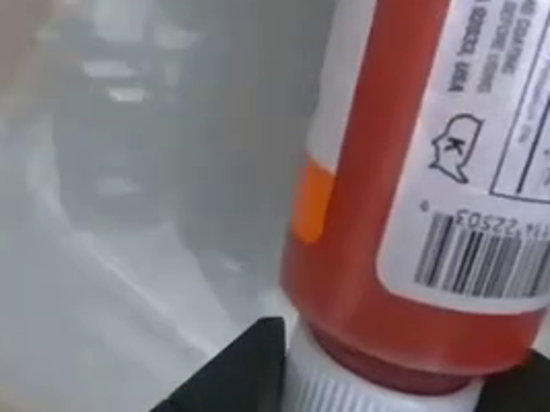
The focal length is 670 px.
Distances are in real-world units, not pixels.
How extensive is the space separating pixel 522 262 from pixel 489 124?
17mm

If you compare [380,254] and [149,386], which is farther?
[149,386]

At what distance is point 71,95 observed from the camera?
0.118 metres

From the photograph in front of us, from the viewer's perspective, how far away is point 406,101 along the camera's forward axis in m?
0.071

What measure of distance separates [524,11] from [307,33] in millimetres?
49

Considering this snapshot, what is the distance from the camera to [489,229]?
72mm

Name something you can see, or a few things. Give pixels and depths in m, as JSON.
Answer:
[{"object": "red bottle", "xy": [489, 99], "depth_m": 0.069}]

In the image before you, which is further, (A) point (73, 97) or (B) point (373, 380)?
(A) point (73, 97)

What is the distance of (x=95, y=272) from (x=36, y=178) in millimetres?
21

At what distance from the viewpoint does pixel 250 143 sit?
0.118m

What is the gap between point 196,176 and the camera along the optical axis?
0.121 meters

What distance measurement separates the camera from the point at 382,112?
0.073 meters

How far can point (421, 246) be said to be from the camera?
0.074 meters

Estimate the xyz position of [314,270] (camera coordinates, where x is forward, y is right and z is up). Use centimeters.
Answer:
(8.1, 0.5, -0.8)

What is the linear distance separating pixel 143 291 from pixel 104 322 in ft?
0.037

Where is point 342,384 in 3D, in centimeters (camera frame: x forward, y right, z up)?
(8.3, 0.9, -2.2)

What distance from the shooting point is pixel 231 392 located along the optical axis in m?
0.076

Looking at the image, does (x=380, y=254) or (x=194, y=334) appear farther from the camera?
(x=194, y=334)
